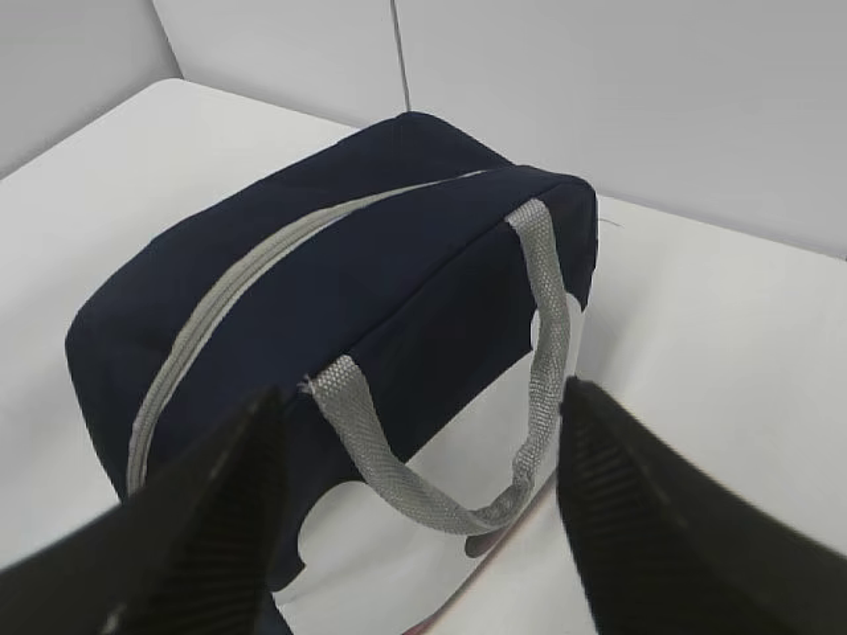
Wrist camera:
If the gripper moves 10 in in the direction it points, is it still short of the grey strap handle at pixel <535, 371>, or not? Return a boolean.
False
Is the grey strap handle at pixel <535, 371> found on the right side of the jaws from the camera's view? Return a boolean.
True
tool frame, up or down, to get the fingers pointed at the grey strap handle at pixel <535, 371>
Down
